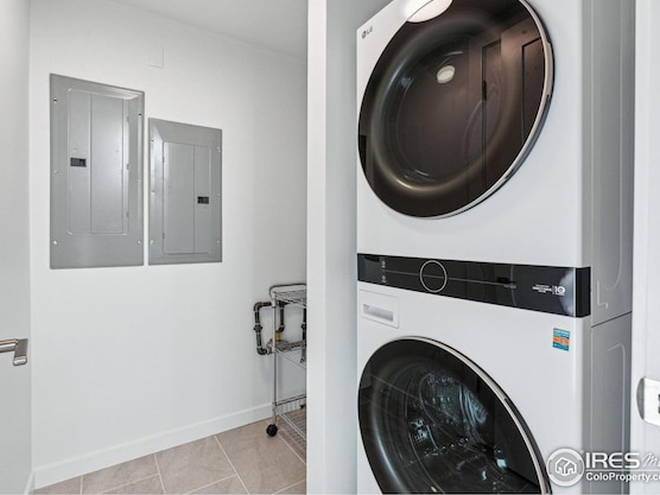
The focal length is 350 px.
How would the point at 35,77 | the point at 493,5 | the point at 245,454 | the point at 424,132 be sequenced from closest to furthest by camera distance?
the point at 493,5 < the point at 424,132 < the point at 35,77 < the point at 245,454

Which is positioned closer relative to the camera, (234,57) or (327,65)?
(327,65)

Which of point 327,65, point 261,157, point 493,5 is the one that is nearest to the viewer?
point 493,5

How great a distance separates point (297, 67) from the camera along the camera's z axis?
2.49 meters

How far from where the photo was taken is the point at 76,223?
1.72m

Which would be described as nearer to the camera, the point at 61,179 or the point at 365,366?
the point at 365,366

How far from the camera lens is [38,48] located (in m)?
1.64

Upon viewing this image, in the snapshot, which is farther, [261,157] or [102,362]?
[261,157]

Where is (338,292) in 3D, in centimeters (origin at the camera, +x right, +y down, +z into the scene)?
(3, 17, 128)

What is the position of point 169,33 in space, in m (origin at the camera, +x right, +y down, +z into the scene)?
(-0.93, -1.22, 1.99)

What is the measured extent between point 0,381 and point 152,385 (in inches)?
31.5

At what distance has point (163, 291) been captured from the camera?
1.98m

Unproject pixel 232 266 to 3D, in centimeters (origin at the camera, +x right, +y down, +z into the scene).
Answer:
(-64, 12, 222)

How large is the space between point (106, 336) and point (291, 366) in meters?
1.20

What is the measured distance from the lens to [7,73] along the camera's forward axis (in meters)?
1.27

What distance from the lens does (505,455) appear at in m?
0.78

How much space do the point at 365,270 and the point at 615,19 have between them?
83 centimetres

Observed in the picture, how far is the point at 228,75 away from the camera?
220cm

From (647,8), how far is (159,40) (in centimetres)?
217

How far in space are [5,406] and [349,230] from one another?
150 cm

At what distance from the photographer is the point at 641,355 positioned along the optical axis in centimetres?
55

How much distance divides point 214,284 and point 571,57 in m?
1.97

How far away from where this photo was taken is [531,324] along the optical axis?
2.47 feet
